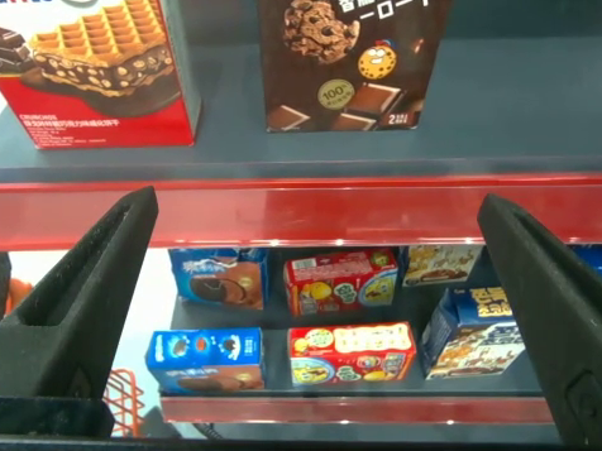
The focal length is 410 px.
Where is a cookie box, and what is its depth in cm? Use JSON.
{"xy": [339, 354], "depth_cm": 49.0}
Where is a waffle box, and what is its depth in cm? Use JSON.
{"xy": [84, 54], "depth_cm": 19.7}
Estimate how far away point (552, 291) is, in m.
0.093
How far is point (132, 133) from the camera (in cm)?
23.3
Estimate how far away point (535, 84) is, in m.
0.268
